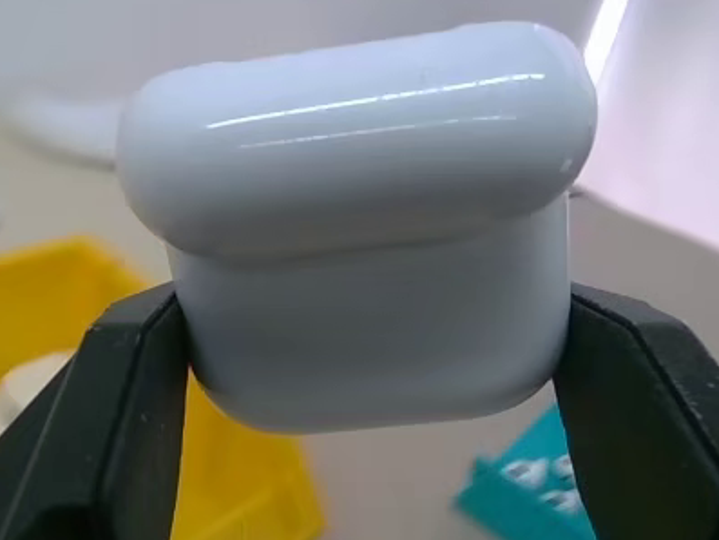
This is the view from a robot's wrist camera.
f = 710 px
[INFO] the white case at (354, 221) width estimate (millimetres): 48
